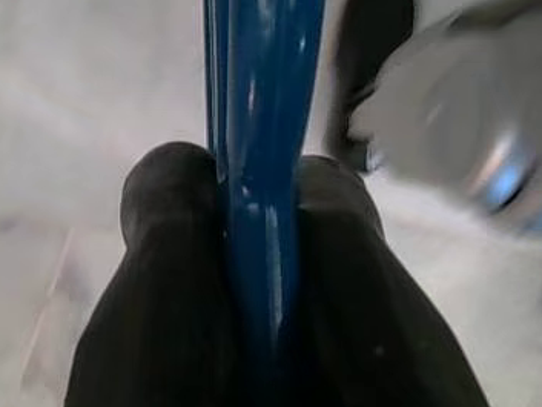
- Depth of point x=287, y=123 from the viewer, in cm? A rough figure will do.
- 6 centimetres
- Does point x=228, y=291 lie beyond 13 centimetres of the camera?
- no
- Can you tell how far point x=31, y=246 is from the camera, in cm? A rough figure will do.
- 67 centimetres
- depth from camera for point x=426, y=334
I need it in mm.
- 64 millimetres
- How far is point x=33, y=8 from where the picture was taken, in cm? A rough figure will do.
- 58 centimetres
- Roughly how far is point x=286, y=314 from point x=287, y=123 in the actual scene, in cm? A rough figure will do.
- 2 centimetres
